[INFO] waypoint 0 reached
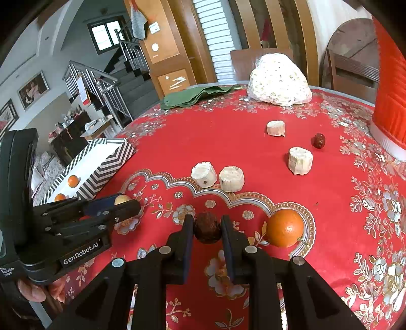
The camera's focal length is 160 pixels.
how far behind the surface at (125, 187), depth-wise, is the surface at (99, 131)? ~171.6 cm
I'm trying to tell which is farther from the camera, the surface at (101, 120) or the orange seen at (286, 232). the surface at (101, 120)
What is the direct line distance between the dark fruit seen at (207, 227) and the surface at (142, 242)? ~9.7 cm
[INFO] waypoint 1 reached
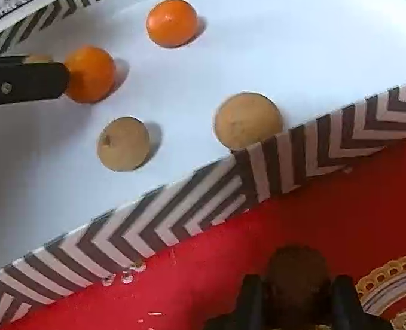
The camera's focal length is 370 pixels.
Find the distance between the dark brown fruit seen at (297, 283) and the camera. ~10.6 cm
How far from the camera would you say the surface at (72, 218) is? ~16.7 cm
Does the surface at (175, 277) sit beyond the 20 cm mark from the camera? nope
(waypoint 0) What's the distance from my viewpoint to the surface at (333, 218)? ~11.7 cm
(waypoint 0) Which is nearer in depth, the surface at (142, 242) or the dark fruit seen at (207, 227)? the dark fruit seen at (207, 227)
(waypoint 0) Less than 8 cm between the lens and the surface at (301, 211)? nope
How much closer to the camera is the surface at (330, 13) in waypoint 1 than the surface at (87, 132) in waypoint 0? 180.5 cm
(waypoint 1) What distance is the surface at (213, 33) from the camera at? ~22.9 cm
